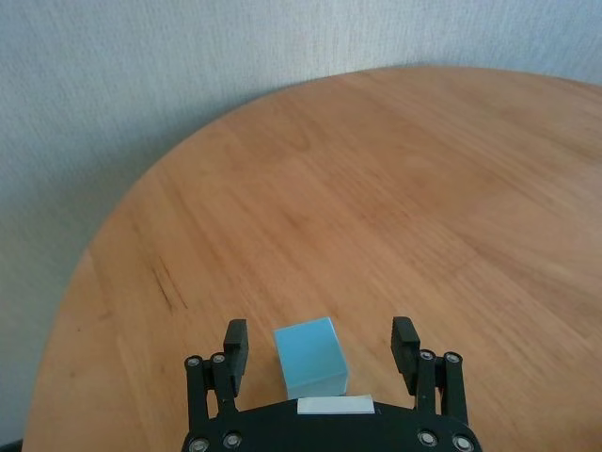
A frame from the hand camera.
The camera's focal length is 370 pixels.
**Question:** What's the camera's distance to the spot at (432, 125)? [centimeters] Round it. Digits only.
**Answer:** 36

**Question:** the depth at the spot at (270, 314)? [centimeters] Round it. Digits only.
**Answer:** 23

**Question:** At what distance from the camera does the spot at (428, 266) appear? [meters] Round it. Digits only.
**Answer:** 0.25

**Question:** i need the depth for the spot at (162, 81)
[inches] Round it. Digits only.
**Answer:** 15

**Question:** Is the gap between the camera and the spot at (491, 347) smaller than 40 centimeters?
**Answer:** Yes

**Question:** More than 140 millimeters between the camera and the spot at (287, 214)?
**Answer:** Yes

